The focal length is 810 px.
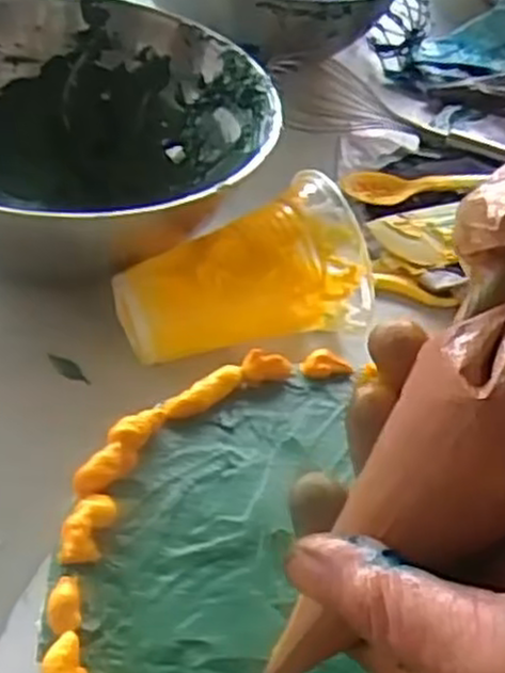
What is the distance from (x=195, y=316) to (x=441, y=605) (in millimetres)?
250

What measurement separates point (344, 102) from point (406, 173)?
3.82 inches

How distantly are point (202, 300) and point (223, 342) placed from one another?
28 mm

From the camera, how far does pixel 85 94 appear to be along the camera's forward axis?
0.551m

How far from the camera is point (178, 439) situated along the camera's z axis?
0.294 m

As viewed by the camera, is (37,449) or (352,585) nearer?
(352,585)

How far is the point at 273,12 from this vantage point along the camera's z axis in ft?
1.956

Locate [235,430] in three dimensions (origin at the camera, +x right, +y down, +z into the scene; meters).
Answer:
(-0.007, 0.034, 0.301)

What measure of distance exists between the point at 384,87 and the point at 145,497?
536mm

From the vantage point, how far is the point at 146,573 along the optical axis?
253 millimetres

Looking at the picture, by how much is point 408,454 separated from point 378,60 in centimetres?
62.6

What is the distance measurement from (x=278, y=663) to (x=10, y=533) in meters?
0.175

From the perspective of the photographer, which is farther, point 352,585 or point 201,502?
point 201,502

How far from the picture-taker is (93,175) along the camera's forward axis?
1.770 feet

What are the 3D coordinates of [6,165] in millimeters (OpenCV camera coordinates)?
(-161, -112, 516)

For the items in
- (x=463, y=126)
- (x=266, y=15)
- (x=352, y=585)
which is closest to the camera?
(x=352, y=585)

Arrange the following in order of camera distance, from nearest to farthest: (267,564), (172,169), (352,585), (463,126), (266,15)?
(352,585), (267,564), (172,169), (266,15), (463,126)

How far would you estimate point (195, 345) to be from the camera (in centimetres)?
41.1

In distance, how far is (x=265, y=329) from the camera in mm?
418

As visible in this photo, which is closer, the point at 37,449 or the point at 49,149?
the point at 37,449

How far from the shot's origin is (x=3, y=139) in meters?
0.528

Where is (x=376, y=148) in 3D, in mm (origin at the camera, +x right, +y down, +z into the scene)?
(95, -145, 624)

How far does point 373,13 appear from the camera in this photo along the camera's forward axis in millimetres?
626
